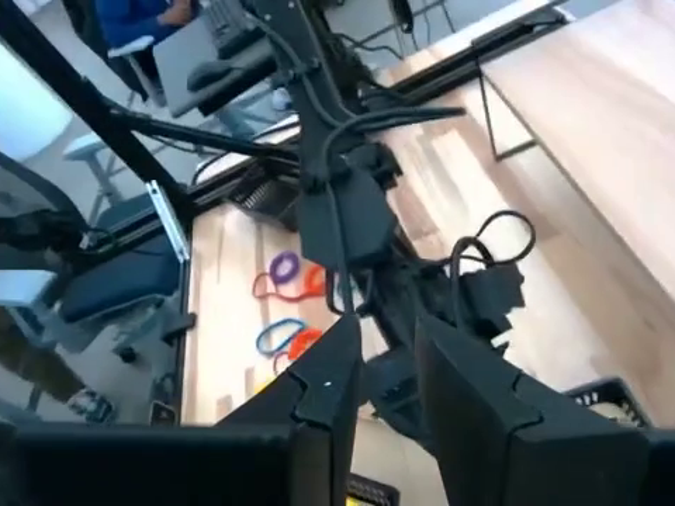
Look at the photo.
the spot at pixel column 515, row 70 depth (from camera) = 51.0 cm.
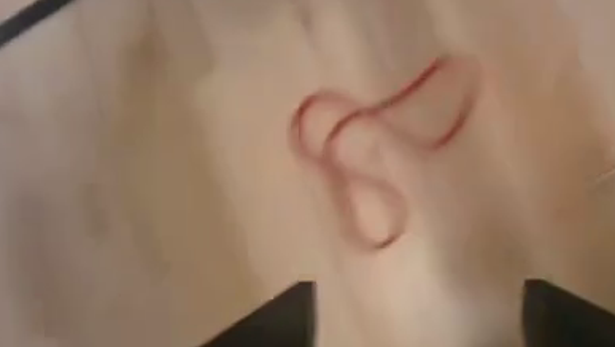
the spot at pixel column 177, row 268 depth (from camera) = 27.8 cm.
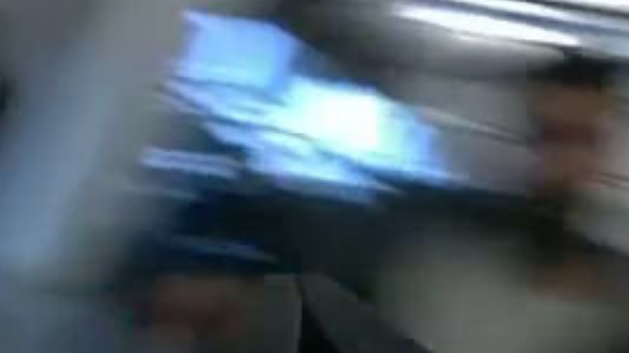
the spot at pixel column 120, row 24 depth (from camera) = 281.0 cm.
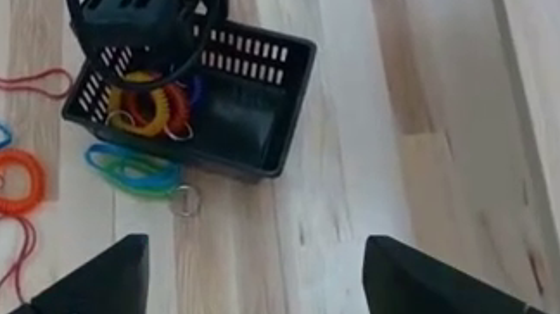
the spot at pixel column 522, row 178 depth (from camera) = 44.4 cm.
